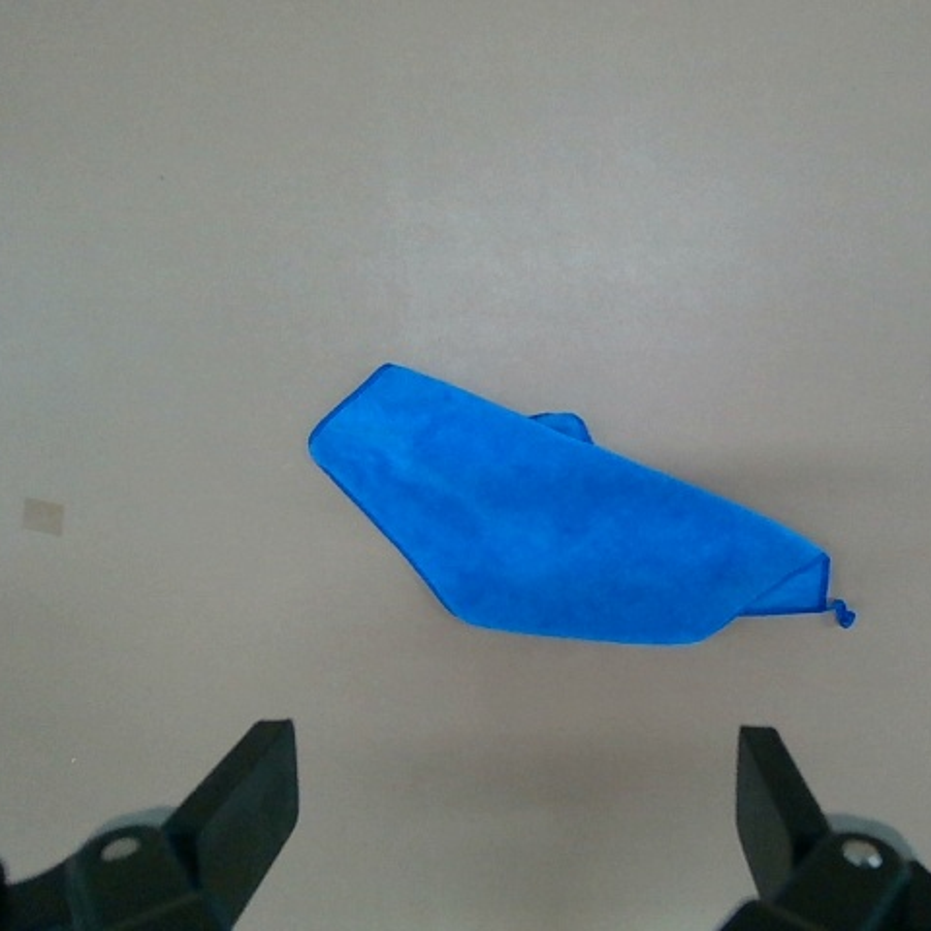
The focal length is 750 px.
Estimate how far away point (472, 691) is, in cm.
55.9
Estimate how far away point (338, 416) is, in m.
0.527
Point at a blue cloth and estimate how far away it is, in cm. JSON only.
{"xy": [532, 528], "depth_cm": 53.6}
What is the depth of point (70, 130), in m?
0.507
